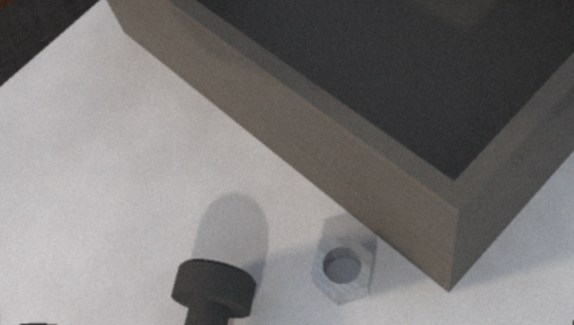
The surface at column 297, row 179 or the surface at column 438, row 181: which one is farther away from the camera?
the surface at column 297, row 179
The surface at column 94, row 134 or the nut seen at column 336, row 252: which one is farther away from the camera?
the surface at column 94, row 134
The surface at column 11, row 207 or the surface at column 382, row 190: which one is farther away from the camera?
the surface at column 11, row 207
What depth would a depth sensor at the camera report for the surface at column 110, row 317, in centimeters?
21.3 centimetres
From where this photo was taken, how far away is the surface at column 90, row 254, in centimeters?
22.4 centimetres
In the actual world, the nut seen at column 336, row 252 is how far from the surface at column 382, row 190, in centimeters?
3.5 centimetres
